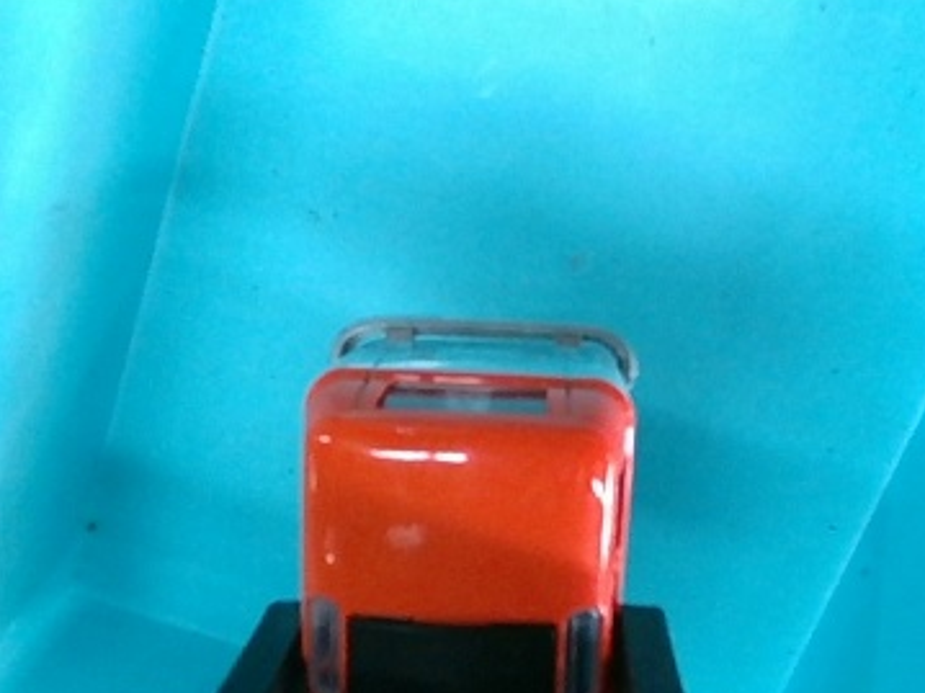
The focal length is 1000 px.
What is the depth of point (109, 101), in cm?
21.9
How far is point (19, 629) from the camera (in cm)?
27.6
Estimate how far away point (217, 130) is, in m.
0.263
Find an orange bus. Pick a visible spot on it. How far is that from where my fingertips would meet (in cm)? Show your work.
Where the fingertips would meet: pixel (471, 663), depth ≈ 16.4 cm
Orange bus: pixel (470, 444), depth ≈ 13.3 cm
Forward = object depth - fingertip depth = 13.3 - 16.4 = -3.1 cm
Right of the fingertips ≈ 0.2 cm
Down from the fingertips ≈ -4.1 cm
Total distance = √(forward² + right² + down²) = √((-3.1)² + 0.2² + (-4.1)²) = 5.1 cm
